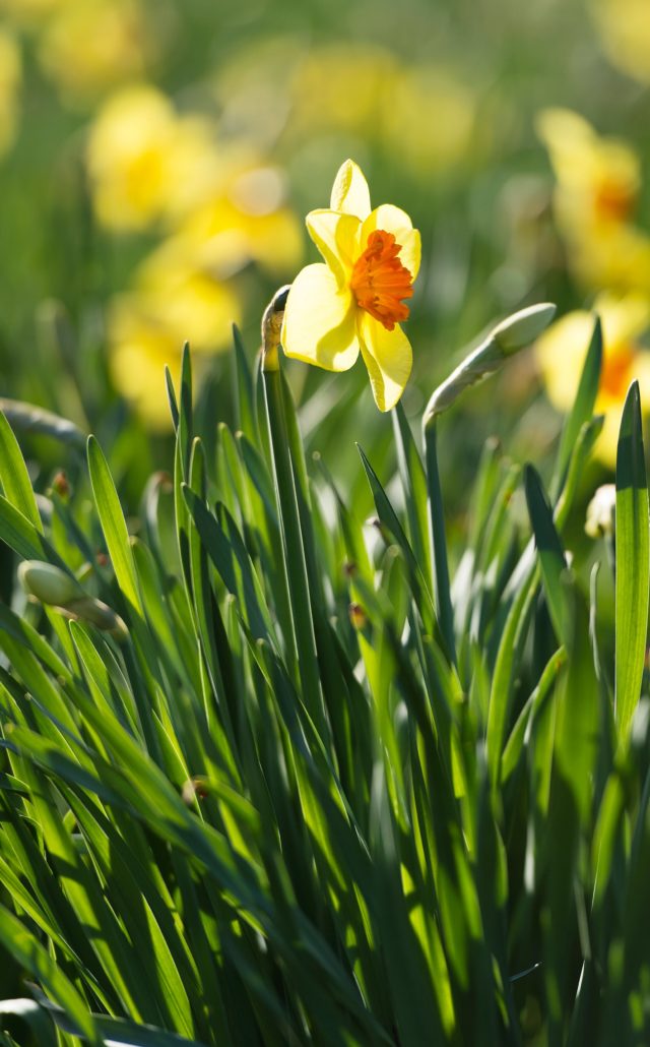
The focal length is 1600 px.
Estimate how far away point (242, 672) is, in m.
0.476
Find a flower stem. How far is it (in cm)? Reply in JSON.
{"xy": [295, 549], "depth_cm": 45.7}
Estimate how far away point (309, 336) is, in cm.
44.4
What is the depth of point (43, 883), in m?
0.457
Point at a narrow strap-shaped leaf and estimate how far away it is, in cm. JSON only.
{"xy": [113, 522], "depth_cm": 47.5}
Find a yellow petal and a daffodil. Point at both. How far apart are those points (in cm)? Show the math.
Yellow petal: pixel (320, 320), depth ~ 44.8 cm
Daffodil: pixel (354, 288), depth ~ 46.3 cm
Difference in the image plane ~ 1.5 cm
Depth difference = 46.3 - 44.8 = 1.5 cm
Total distance = sqrt(difference in the image plane**2 + depth difference**2) = sqrt(1.5**2 + 1.5**2) = 2.1 cm
